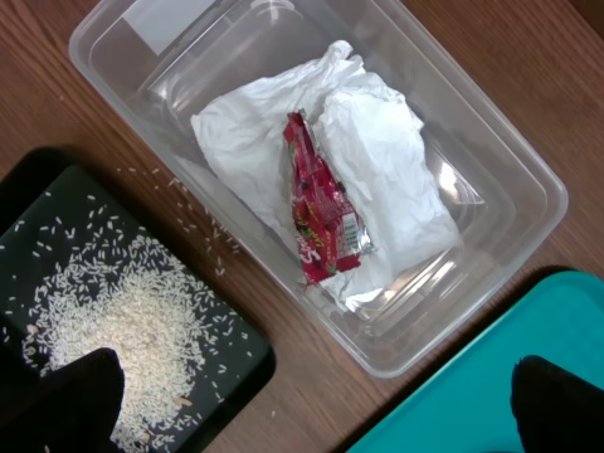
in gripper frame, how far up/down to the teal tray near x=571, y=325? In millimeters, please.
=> 178 mm down.
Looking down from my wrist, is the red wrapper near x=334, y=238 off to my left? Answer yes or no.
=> No.
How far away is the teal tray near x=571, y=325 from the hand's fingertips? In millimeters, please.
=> 377 mm.
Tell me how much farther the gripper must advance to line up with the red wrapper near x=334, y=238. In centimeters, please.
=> 21.9 cm.
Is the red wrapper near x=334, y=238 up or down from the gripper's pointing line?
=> Down.
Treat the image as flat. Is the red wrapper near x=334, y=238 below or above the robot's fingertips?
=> Above.
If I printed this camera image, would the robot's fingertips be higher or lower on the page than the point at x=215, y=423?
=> Higher.
